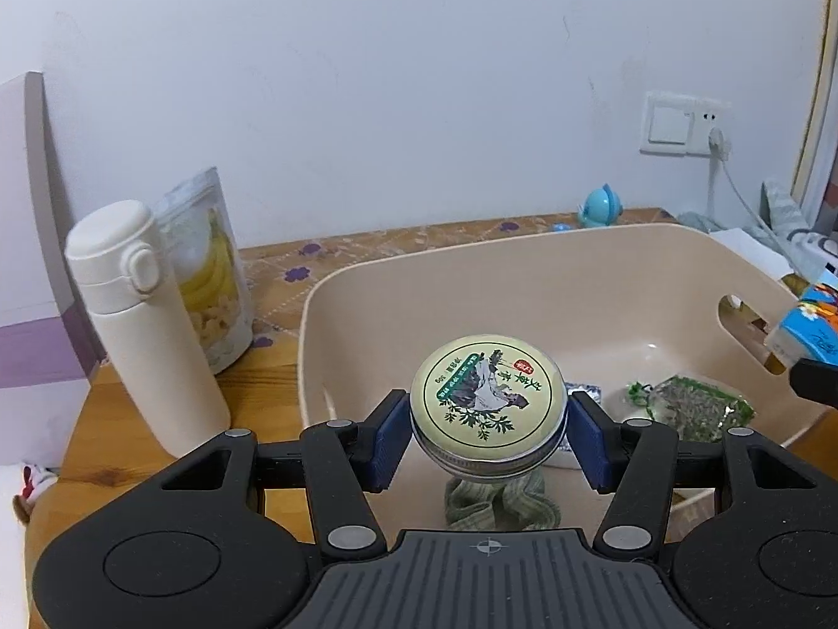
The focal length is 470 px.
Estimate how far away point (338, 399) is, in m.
0.27
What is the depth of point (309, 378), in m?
0.20
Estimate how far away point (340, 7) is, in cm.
41.5
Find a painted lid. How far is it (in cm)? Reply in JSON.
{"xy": [490, 398], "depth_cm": 13.3}
